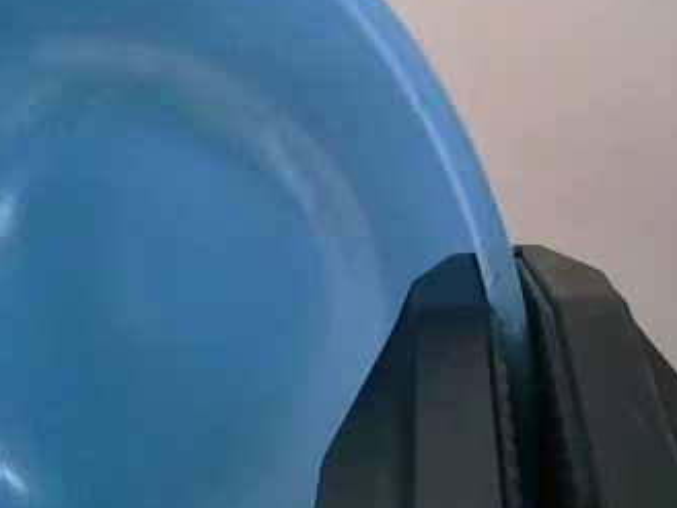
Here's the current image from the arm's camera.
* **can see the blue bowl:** Yes.
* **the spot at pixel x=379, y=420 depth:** 0.07 m.
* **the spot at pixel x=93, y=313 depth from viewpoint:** 0.14 m.
